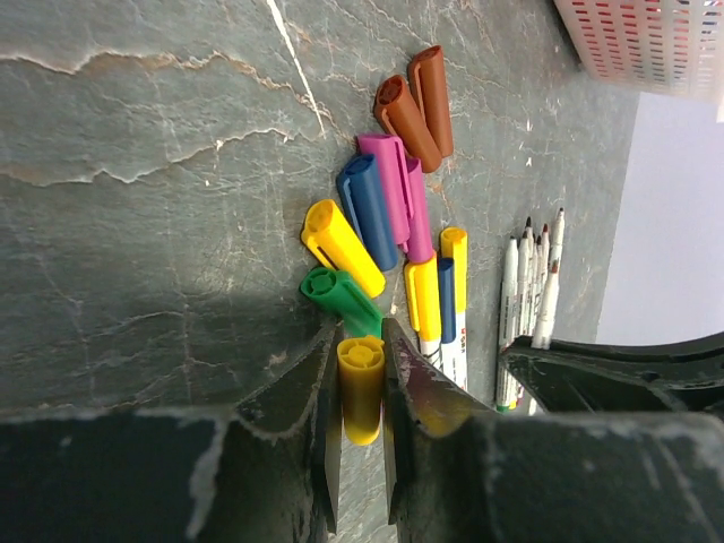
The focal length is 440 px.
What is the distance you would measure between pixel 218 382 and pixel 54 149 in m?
0.067

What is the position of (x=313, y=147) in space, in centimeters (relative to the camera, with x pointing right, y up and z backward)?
(-1.7, 3.8, -13.4)

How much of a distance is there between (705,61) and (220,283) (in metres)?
0.328

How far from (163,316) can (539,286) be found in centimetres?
29.1

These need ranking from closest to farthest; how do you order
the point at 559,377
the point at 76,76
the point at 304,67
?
the point at 76,76, the point at 304,67, the point at 559,377

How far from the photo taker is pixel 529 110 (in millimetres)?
288

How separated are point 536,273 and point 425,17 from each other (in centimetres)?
21.0

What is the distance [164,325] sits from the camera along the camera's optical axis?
104 mm

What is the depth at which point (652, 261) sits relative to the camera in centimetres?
70.7

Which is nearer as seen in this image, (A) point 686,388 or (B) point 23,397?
(B) point 23,397

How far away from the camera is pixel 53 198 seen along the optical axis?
82mm

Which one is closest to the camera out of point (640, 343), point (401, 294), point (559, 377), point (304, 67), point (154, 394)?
point (154, 394)

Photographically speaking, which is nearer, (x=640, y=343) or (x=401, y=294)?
(x=401, y=294)

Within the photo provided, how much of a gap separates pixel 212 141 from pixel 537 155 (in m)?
0.269

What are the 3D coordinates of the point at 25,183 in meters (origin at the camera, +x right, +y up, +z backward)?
(-0.061, 0.016, -0.078)

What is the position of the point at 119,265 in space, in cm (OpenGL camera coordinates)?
(-5.3, 0.1, -9.3)

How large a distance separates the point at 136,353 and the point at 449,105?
16.3 centimetres

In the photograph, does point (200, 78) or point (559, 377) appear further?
point (559, 377)

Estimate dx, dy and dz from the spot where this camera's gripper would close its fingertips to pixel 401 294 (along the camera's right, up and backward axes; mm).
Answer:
(16, 9, -39)

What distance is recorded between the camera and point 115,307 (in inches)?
3.70

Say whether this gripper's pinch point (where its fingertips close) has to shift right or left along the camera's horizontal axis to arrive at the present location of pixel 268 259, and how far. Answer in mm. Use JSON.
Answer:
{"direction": "left", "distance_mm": 26}

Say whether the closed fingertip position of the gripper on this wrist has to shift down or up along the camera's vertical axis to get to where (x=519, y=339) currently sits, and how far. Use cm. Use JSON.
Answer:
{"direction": "down", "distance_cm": 2.4}

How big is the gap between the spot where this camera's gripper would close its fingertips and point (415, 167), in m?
0.062

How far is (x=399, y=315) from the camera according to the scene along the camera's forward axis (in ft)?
0.625

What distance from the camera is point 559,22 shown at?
1.021ft

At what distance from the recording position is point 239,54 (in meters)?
0.109

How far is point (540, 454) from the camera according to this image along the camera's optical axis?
0.033 metres
